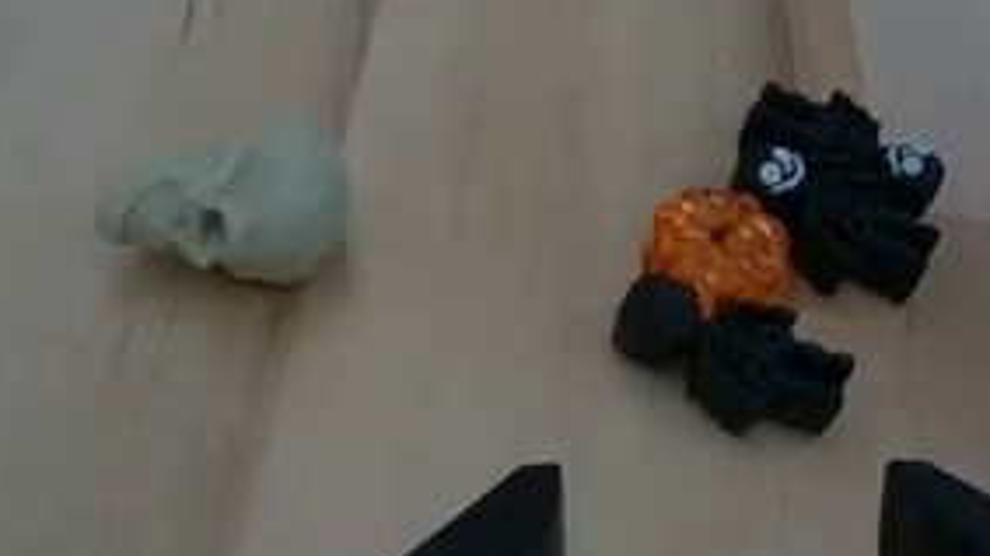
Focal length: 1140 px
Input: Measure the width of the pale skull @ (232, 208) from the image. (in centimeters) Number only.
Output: 1.9
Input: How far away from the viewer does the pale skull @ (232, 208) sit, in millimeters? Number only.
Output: 156
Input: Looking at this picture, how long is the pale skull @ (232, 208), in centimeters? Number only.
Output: 2.9
